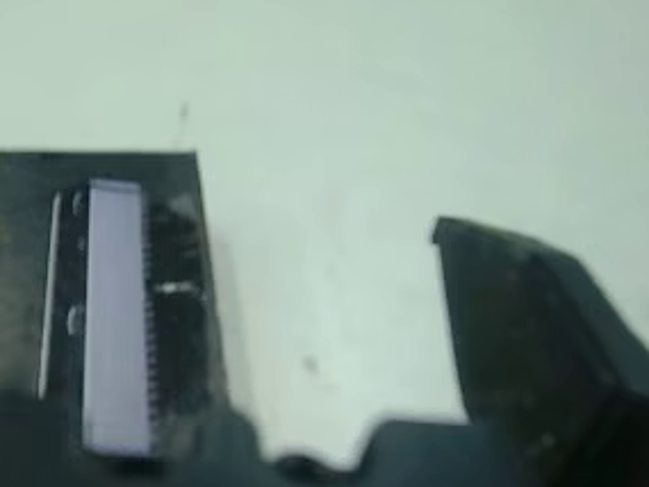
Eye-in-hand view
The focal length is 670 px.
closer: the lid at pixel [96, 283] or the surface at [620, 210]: The lid at pixel [96, 283]
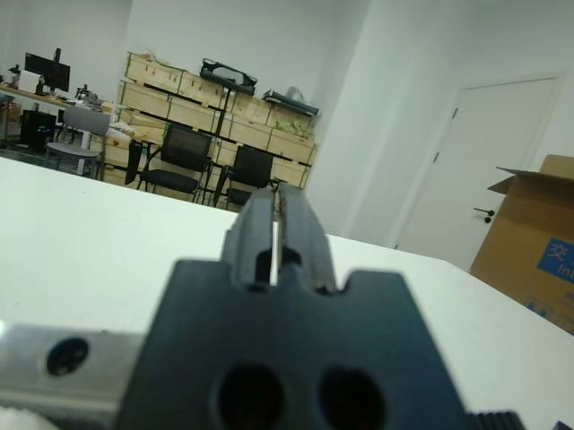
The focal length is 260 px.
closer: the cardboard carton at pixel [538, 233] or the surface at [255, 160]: The cardboard carton at pixel [538, 233]
